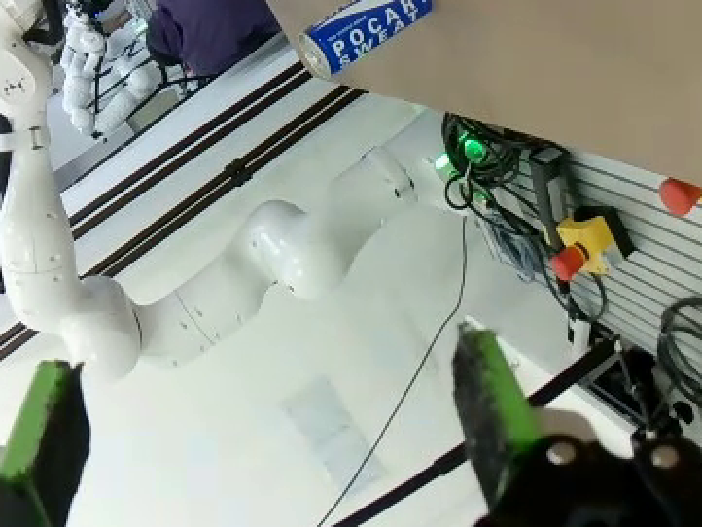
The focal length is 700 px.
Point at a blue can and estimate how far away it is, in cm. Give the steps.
Location: (368, 22)
Opposite edges: (351, 2), (380, 46)
Size in pixels = sqrt((380 - 351)^2 + (46 - 2)^2) = 53 px
Real size ≈ 5.1 cm
Distance = focal length * real size / size in pixels = 700 * 5.1 / 53 = 67.4 cm
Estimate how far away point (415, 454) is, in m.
1.36
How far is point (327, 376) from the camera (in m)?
1.44
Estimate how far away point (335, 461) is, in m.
1.38
